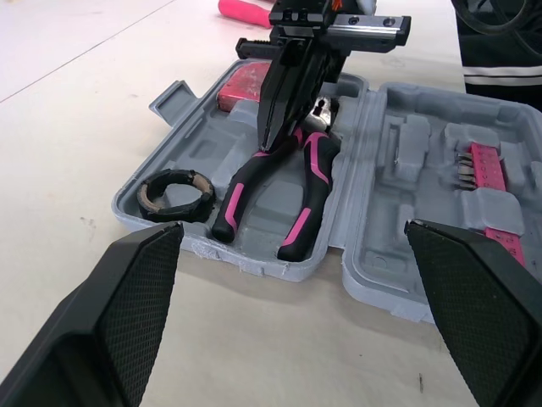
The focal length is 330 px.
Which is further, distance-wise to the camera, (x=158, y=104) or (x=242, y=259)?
(x=158, y=104)

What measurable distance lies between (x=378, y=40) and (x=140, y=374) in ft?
0.625

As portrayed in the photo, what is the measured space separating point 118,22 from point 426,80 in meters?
0.393

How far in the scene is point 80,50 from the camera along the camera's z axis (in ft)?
1.252

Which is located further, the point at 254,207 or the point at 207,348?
the point at 254,207

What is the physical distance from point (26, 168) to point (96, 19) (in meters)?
0.316

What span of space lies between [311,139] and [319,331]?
119 millimetres

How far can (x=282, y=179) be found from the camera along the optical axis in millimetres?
211

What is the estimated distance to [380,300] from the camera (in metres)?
0.148

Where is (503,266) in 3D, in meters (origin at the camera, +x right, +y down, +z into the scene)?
(0.048, 0.013, 0.066)

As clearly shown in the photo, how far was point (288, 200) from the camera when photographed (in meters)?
0.199

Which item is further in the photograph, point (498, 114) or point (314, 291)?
point (498, 114)

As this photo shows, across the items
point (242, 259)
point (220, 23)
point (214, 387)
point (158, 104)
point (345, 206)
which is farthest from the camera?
point (220, 23)

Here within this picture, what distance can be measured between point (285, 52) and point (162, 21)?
12.47 inches

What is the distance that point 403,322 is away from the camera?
0.155 m

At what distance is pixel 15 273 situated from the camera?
180 mm

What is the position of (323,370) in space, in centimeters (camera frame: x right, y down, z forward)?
(2.4, 7.1, 14.2)

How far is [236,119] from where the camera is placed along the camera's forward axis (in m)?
0.256

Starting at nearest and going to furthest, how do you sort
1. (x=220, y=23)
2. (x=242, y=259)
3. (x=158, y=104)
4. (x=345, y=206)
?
(x=242, y=259) → (x=345, y=206) → (x=158, y=104) → (x=220, y=23)

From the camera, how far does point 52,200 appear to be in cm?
21.7

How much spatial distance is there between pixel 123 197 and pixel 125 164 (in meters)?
0.062

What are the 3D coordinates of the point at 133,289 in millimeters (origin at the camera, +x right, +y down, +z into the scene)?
(-28, 18, 68)

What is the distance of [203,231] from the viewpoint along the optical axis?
178mm
